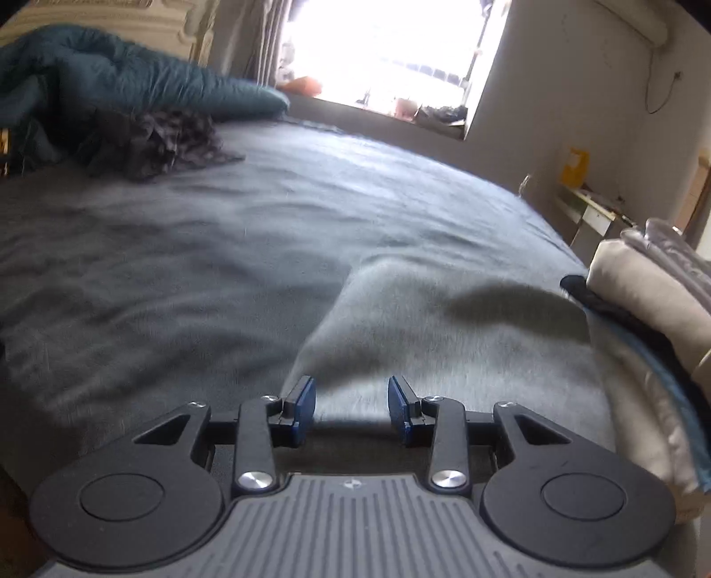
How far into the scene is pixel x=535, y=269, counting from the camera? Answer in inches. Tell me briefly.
The estimated depth of pixel x=535, y=269 from the camera is 24.6 inches.
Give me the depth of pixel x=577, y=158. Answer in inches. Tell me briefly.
The range from the camera to pixel x=577, y=158 is 62.8 inches.
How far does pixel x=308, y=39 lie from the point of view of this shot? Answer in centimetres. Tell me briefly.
From the viewpoint of this photo, pixel x=308, y=39 is 200.8 centimetres away.
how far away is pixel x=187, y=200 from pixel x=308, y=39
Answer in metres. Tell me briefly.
Straight-line distance, pixel x=308, y=39 to pixel x=187, y=200: 2.484 metres.
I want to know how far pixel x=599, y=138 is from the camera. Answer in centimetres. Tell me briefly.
Seen from the camera, pixel x=599, y=138 lies at a depth of 156.1 centimetres.
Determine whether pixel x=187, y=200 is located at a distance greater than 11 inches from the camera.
yes
